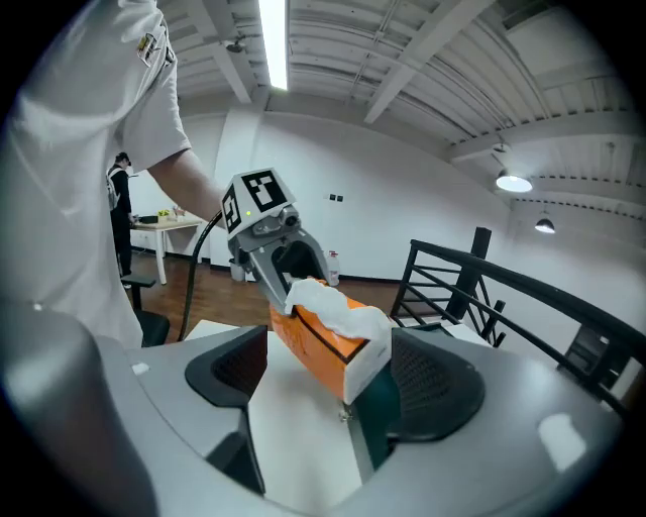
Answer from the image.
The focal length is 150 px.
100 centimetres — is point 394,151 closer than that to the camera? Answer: No
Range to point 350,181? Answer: Approx. 228 centimetres
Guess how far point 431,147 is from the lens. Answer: Approx. 214 centimetres
